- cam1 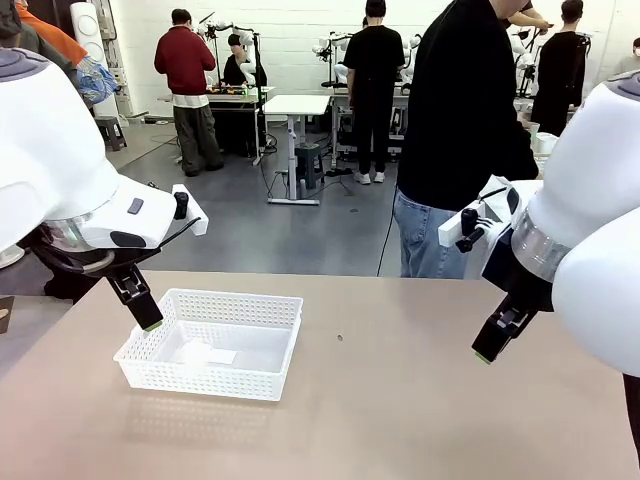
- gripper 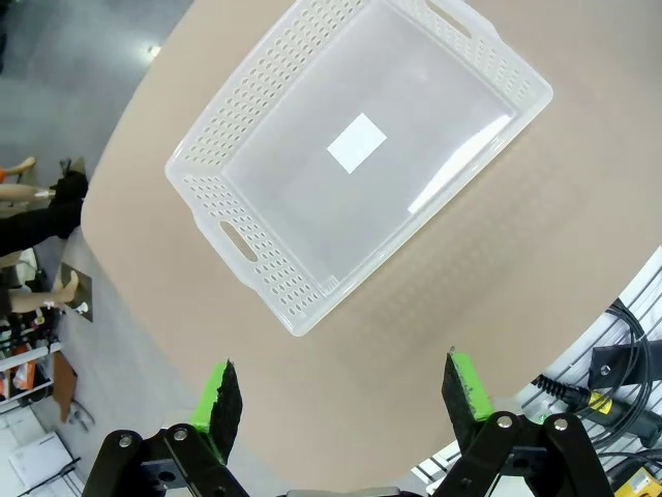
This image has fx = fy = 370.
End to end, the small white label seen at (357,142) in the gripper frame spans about 5.1 centimeters.
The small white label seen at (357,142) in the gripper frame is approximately 3.6 centimeters in width.
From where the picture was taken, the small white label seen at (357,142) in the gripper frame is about 34.6 centimeters away.
